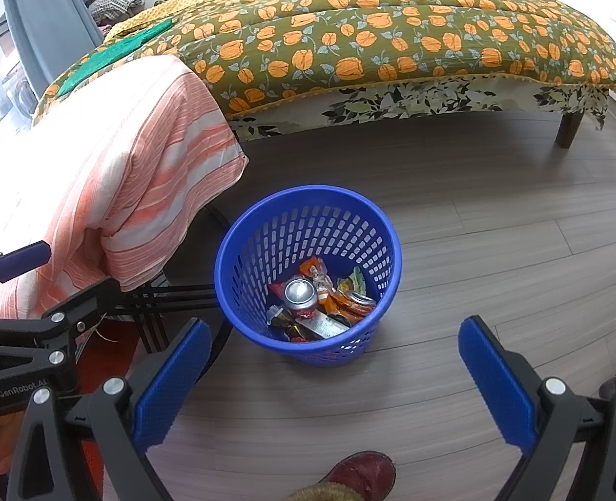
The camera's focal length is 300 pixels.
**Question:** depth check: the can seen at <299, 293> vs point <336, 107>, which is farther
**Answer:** Point <336, 107>.

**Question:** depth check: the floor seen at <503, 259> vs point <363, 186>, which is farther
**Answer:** Point <363, 186>.

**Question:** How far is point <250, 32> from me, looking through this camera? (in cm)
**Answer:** 47.7 cm.

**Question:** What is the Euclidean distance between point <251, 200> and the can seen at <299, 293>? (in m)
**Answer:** 0.407 m.

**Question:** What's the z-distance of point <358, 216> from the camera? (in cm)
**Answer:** 45.6 cm.

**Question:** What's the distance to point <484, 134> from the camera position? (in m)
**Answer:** 0.813 m.

